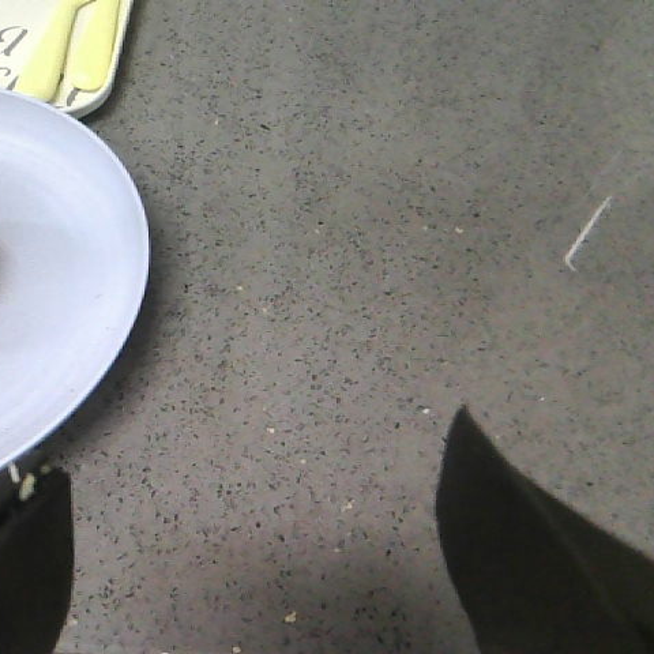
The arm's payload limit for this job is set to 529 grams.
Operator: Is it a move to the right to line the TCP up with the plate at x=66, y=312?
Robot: no
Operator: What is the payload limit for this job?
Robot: 529 grams
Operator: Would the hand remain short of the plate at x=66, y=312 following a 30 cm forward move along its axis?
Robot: no
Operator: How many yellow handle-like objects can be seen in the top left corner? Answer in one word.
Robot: Two
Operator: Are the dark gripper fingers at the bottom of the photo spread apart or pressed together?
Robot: The gripper fingers are spread apart.
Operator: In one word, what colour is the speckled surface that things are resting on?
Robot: Grey
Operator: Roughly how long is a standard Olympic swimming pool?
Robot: A standard Olympic swimming pool is 50 metres long.
